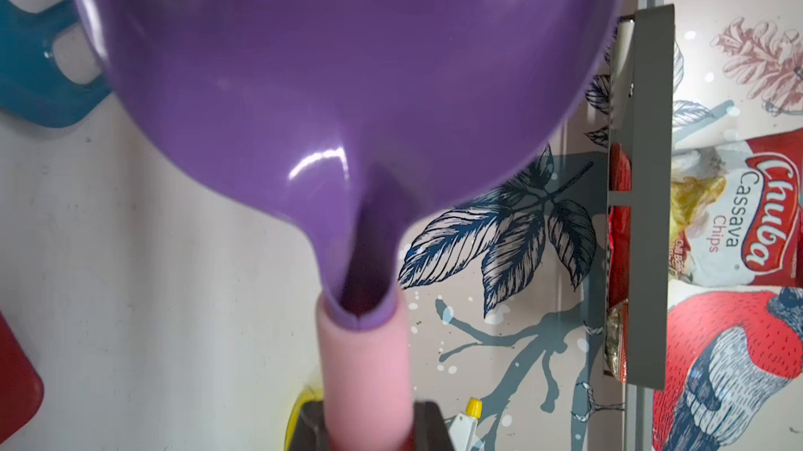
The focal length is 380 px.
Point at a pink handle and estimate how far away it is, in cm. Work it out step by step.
Position in the image: (355, 417)
Edge pixels: (326, 424), (412, 418)
Size in pixels = sqrt((412 - 326)**2 + (424 - 418)**2) = 86 px
Physical size ~ 1.7 cm
Distance from the camera = focal length * physical size / size in pixels = 380 * 1.7 / 86 = 7.5 cm
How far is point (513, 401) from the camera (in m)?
0.631
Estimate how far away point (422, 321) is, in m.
0.660
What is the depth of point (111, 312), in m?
0.202
